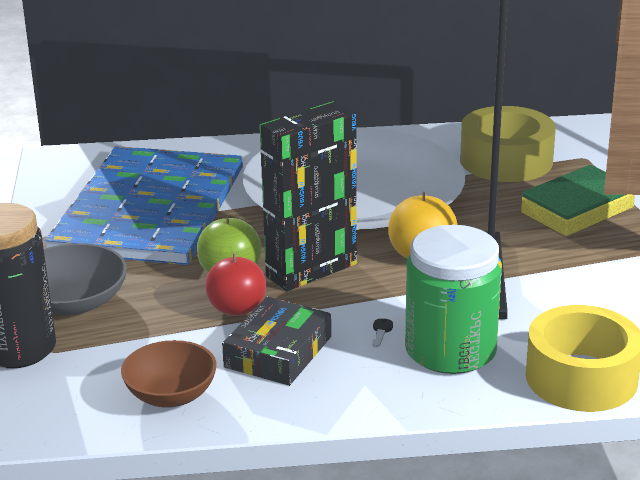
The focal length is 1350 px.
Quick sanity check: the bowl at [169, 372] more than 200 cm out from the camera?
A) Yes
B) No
B) No
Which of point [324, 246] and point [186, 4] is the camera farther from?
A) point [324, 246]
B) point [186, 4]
B) point [186, 4]
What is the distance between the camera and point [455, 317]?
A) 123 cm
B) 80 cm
A) 123 cm
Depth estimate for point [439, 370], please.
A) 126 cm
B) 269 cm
A) 126 cm
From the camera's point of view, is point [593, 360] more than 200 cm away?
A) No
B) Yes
A) No
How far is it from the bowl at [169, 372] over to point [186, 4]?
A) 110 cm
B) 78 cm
B) 78 cm
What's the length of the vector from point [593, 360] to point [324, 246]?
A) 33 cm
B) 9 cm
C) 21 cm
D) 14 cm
A) 33 cm
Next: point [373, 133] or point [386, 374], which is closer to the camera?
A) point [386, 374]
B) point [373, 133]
A) point [386, 374]
